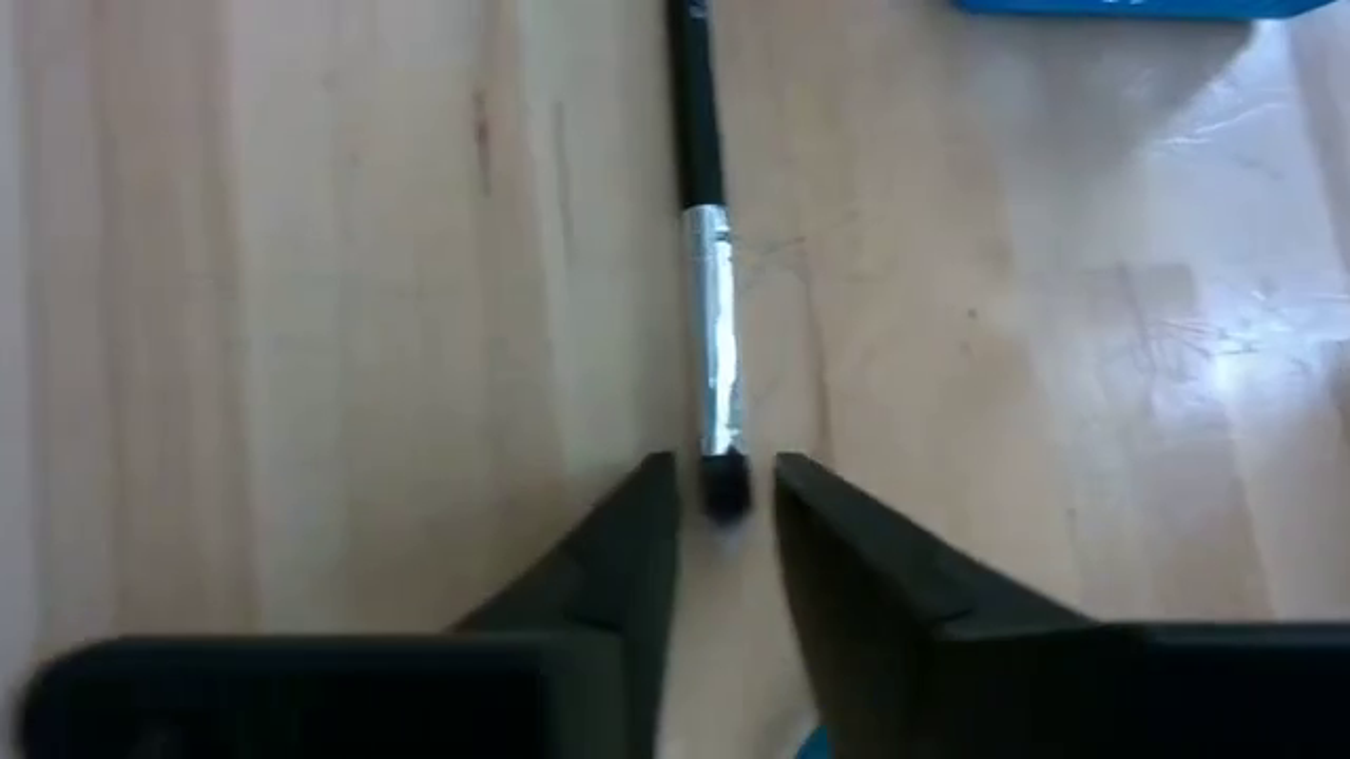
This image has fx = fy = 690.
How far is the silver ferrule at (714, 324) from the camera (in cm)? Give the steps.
True size ≈ 3.7 cm
Edges: (706, 205), (724, 451)
Size in pixels = sqrt((724 - 706)^2 + (451 - 205)^2) = 247 px
Distance = focal length * true size / size in pixels = 690 * 3.7 / 247 = 10.3 cm
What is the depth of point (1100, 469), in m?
0.118
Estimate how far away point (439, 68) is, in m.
0.098
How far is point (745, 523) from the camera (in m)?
0.101
